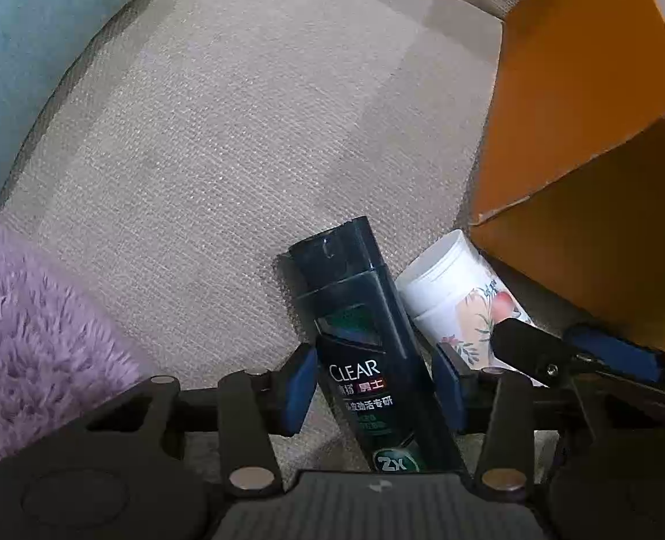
farther target (the spot at pixel (176, 209), the spot at pixel (383, 72))	the spot at pixel (383, 72)
further back: the spot at pixel (588, 31) or the spot at pixel (480, 150)	the spot at pixel (480, 150)
depth to the dark shampoo bottle at (364, 328)	125 mm
the spot at pixel (309, 121) depth estimate	170 mm
estimated depth of the spot at pixel (134, 50)	150 mm
camera depth of the spot at pixel (568, 91)	137 mm
